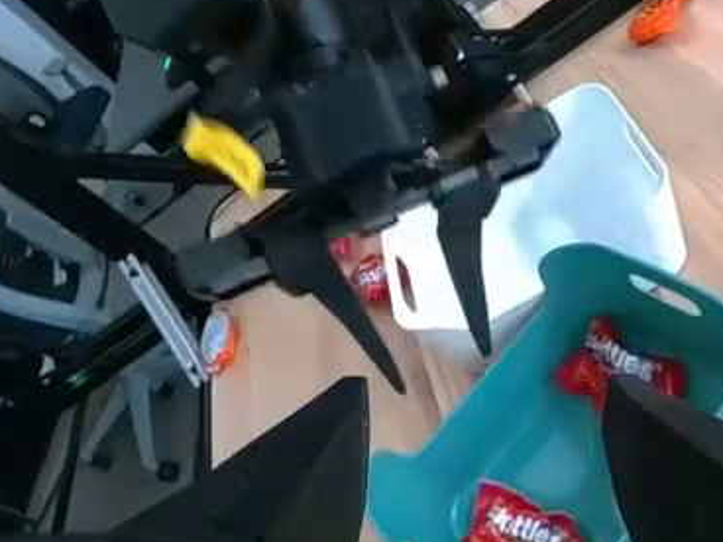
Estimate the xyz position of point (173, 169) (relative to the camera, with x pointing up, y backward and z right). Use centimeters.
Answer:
(9.7, -64.4, -17.9)

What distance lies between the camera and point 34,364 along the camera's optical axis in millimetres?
803

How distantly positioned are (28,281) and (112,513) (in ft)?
2.673

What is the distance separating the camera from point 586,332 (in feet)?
1.324

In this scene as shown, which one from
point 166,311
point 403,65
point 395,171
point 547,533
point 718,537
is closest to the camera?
point 718,537

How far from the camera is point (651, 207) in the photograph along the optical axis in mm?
359

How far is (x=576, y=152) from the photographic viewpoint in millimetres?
476

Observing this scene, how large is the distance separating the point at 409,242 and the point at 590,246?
6.85 inches

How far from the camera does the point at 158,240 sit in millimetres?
698

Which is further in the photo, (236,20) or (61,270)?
(61,270)

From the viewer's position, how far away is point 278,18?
0.246m

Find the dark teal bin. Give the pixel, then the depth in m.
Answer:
[582, 452], 0.374 m

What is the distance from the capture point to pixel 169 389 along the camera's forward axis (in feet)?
7.292

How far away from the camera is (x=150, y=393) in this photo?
218.4cm

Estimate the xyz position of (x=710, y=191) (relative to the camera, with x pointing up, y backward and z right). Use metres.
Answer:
(0.057, -0.428, 0.247)

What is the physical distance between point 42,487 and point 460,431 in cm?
235.4

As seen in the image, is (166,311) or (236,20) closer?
(236,20)

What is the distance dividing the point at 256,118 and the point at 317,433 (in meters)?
0.190
